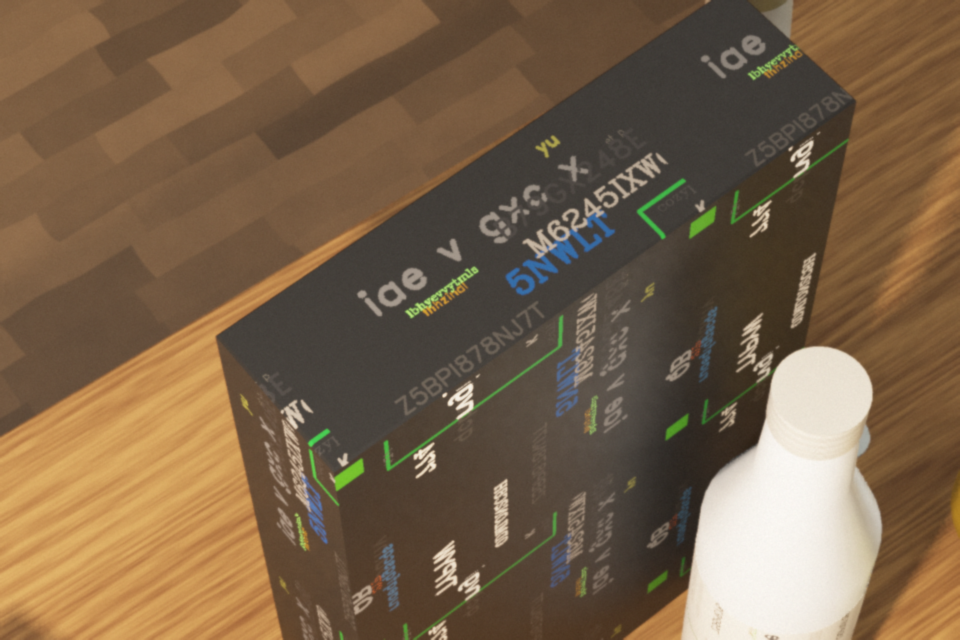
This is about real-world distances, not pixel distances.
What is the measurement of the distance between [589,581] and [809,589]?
0.097 metres

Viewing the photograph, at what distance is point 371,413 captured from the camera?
0.641 meters

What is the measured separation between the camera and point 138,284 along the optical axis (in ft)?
5.603

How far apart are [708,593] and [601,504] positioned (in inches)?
2.01

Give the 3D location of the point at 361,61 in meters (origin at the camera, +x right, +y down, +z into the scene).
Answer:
(-0.089, -0.195, 1.803)

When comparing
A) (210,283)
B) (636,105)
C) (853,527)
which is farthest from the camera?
(210,283)

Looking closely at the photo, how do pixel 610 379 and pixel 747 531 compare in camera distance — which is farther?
pixel 747 531

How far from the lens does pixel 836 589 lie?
0.778 metres

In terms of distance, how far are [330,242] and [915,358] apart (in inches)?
9.81

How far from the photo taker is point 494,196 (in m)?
0.675

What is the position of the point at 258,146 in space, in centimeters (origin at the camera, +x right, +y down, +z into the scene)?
(-16.4, -12.8, 176.6)

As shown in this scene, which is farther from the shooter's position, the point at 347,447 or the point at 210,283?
the point at 210,283

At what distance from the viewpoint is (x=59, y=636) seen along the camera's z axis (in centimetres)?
92.6

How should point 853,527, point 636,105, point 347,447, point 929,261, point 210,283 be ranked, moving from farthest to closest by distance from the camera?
point 210,283 → point 929,261 → point 853,527 → point 636,105 → point 347,447

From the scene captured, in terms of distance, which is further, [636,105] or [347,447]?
[636,105]

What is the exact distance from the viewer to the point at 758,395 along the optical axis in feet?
2.692

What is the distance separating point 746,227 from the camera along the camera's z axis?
70.3 centimetres

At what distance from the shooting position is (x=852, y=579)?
0.780 m

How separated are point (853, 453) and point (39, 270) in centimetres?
107.7

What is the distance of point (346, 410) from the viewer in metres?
0.641

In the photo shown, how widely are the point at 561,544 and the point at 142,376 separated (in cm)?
25.6

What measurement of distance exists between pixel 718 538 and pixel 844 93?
16.7 centimetres

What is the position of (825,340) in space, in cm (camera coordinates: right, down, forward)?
(14.3, 0.8, 98.7)
